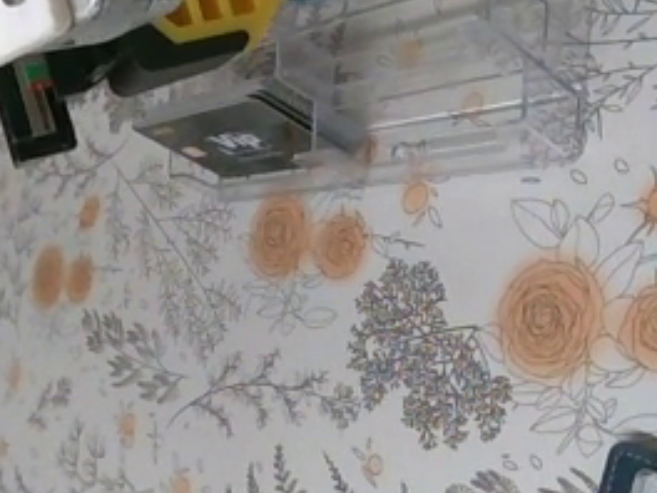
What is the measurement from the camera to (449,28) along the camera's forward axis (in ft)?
1.241

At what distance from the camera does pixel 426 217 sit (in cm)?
37.0

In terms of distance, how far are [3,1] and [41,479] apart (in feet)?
1.329

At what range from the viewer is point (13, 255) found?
2.059ft

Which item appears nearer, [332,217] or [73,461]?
[332,217]

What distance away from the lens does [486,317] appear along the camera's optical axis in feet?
1.118

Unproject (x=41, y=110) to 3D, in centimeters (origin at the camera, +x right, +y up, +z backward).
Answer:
(-7.7, 3.6, -26.0)

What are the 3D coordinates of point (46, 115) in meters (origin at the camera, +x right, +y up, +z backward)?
(-0.077, 0.035, -0.262)

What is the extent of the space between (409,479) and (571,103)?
0.144 metres

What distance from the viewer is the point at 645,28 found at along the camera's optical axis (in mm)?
316

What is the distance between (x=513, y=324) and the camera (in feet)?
1.089

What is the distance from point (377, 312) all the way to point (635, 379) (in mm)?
113

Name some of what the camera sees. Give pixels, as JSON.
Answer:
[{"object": "clear tray", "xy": [521, 56]}]

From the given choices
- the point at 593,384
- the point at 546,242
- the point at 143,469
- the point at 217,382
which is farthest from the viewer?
the point at 143,469

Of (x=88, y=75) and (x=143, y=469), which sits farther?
(x=143, y=469)

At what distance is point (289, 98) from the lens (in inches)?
14.76

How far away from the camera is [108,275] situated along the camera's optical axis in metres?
0.534

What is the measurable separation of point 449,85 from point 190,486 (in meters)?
0.217
